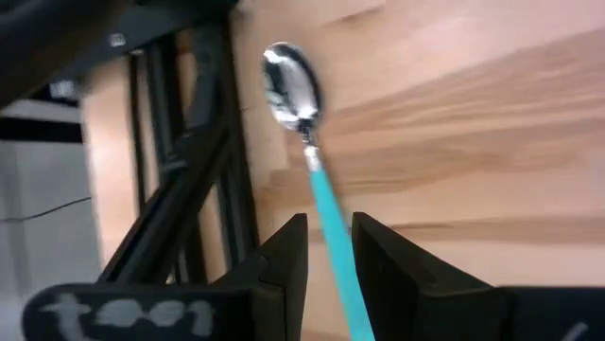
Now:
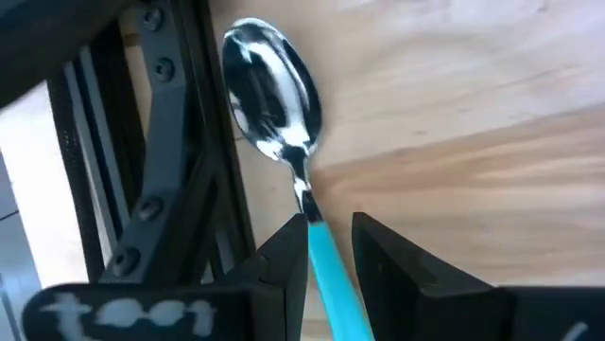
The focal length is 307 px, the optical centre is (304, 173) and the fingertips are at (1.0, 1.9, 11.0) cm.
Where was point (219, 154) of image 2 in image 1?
[233, 117]
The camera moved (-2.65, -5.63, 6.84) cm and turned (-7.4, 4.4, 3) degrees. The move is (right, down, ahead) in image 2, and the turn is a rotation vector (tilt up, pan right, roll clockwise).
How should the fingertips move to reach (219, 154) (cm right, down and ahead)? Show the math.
Same point in image 1: (233, 117)
Lens distortion: small
Corrected for the turn = (233, 117) rotated by (7.4, -4.4, -3) degrees = (201, 78)
Disparity in y = 78 - 154 = -76 px
Pixels from centre = 78 - 173 = -95 px
Depth = (focal length * move down - pixels from centre * move ahead) / disparity = (307 * (-5.63) - (-95) * 6.84) / (-76) = (-1728.41 - (-649.8)) / (-76) = -1078.61 / (-76) = 14.2 cm
Right of the camera = (x - centre x) * depth / focal length = (219 - 304) * 14.2 / 307 = -3.9 cm
Down from the camera = (y - centre y) * depth / focal length = (154 - 173) * 14.2 / 307 = -0.9 cm
From the fingertips = (right, down, depth) - fingertips = (-3.9, -0.9, 14.2) - (1.0, 1.9, 11.0) = (-4.9, -2.8, 3.2) cm
If I closed now, would that point be between the fingertips? no
